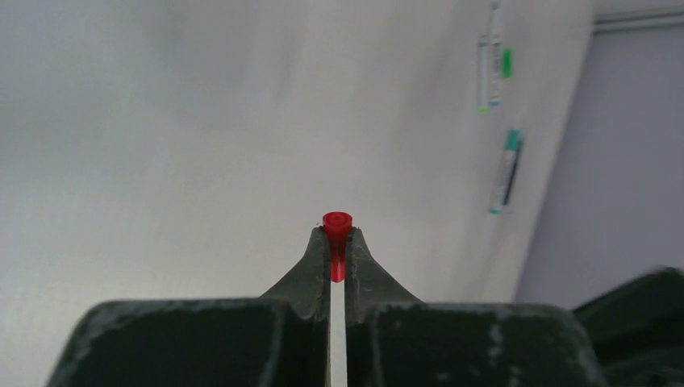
The spot at pixel [23, 101] to the red cap near [337, 221], how far? A rough figure will do.
=> My estimate is 5 inches.
How much distance separates the camera from the red cap near [337, 221]? A rough figure will do.
=> 5 inches.
Depth of the spot at pixel [23, 101] from the viewer? A rough figure will do.
=> Depth: 5 inches.
depth of the spot at pixel [162, 47]
A rough figure will do.
=> Around 6 inches.
